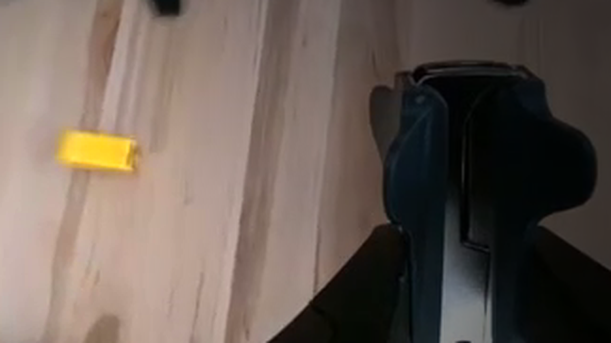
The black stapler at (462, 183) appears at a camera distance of 9.1 cm.
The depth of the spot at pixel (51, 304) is 36.0 cm.
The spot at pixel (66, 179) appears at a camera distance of 37.4 cm.
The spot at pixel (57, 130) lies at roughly 38.0 cm from the camera.
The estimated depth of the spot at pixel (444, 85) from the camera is 9.0 cm.
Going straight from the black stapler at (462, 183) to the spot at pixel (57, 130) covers 33.4 cm.
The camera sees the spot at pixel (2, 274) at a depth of 36.7 cm.
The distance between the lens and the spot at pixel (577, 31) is 34.8 cm.
